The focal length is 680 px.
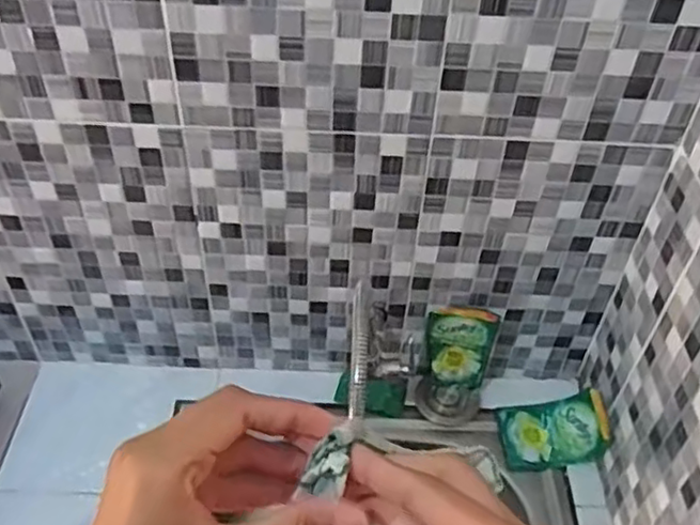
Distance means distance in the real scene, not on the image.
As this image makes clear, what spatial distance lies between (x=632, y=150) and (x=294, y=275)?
39.6cm

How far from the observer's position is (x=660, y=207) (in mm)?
714

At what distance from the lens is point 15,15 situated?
0.595m

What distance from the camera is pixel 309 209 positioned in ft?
2.443

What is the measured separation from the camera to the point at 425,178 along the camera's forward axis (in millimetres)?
716

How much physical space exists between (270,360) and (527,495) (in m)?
0.379

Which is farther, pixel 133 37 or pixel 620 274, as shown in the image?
pixel 620 274

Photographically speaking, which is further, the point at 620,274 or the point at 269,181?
the point at 620,274

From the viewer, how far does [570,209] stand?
74.0 cm

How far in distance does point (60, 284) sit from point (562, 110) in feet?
2.003

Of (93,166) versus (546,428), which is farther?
(546,428)

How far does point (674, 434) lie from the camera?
0.673 m

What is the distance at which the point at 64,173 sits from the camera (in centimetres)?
71.8

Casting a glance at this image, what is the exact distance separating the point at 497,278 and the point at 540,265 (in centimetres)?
5.1

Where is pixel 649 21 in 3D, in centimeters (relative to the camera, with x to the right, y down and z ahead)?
(25.9, -20.8, 59.1)

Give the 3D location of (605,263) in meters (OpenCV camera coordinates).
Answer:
(0.299, 0.001, 0.798)

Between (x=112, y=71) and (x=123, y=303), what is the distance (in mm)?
330

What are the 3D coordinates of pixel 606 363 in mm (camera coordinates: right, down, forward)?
(320, 125, 850)

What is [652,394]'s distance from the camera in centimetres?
72.8

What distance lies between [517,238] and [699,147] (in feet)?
0.679

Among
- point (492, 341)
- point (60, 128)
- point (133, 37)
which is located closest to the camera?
point (133, 37)

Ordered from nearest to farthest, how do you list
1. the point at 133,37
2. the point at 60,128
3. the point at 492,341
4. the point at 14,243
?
the point at 133,37, the point at 60,128, the point at 14,243, the point at 492,341

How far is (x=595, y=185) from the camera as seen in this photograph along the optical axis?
28.17 inches
